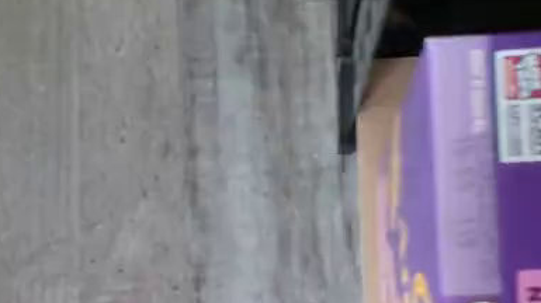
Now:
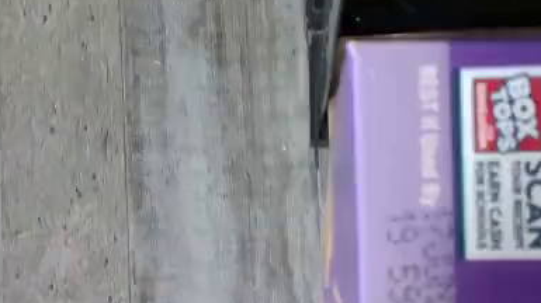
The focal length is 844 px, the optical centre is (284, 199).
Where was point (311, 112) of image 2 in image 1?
[340, 124]
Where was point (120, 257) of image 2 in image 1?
[178, 246]
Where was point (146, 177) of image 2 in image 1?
[200, 179]
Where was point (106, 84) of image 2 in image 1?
[167, 102]
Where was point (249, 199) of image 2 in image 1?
[286, 198]
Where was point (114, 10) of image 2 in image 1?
[174, 41]
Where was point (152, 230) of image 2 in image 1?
[205, 224]
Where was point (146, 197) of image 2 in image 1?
[200, 196]
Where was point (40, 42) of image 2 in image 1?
[112, 68]
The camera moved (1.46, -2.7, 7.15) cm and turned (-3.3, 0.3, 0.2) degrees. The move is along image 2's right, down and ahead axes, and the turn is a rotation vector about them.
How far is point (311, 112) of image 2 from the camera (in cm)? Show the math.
Same point in image 1: (340, 124)
Lens distortion: small
With the camera's turn undone = (340, 124) rotated by (3.3, -0.3, -0.2) degrees = (336, 75)
Shift in y = 75 - 112 = -37 px
Pixels from centre = 75 - 199 = -124 px
Depth = (focal length · move down - pixels from centre · move ahead) / shift = (844 · (-2.7) - (-124) · 7.15) / (-37) = (-2278.8 - (-886.6)) / (-37) = -1392.2 / (-37) = 37.6 cm
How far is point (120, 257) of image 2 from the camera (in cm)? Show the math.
Same point in image 1: (178, 246)
Lens distortion: small
With the camera's turn undone = (178, 246) rotated by (3.3, -0.3, -0.2) degrees = (174, 198)
Shift in y = 198 - 257 = -59 px
Pixels from centre = 198 - 199 = -1 px
Depth = (focal length · move down - pixels from centre · move ahead) / shift = (844 · (-2.7) - (-1) · 7.15) / (-59) = (-2278.8 - (-7.15)) / (-59) = -2271.65 / (-59) = 38.5 cm
